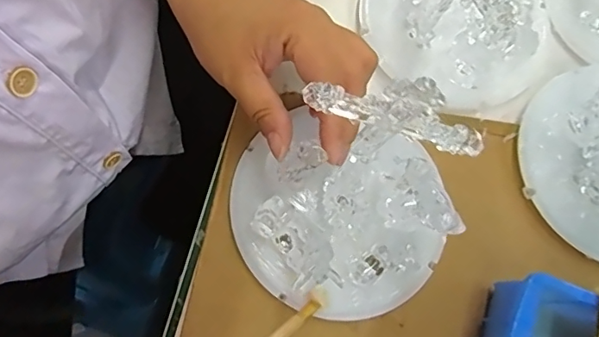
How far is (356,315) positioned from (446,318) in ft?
0.19

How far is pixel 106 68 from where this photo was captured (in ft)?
1.02

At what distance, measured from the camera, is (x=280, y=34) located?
0.26 m

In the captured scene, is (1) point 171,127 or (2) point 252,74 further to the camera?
(1) point 171,127

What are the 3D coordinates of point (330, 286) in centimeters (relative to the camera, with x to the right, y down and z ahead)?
(1.6, 6.8, 30.5)

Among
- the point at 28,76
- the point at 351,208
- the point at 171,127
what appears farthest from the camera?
the point at 171,127

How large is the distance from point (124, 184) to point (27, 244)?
1.121 ft

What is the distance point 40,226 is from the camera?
257 millimetres

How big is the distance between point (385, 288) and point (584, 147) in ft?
0.51

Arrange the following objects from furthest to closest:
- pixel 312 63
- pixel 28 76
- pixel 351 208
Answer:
pixel 351 208 > pixel 312 63 > pixel 28 76

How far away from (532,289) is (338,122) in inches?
5.08

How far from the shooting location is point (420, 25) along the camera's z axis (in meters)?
0.34

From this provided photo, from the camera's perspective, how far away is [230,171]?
318 mm

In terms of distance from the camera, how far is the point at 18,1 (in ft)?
0.62

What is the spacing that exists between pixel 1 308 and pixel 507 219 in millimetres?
336

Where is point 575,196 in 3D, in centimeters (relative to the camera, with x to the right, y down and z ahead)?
(17.2, 1.6, 34.5)

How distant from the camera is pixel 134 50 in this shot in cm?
33.6

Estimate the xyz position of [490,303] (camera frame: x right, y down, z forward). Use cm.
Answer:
(11.0, 7.9, 32.0)

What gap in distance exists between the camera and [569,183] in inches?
13.53

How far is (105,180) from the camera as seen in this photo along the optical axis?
1.003 ft

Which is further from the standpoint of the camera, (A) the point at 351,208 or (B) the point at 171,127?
(B) the point at 171,127

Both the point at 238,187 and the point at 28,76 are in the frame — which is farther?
the point at 238,187

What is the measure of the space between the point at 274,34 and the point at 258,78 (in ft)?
0.09
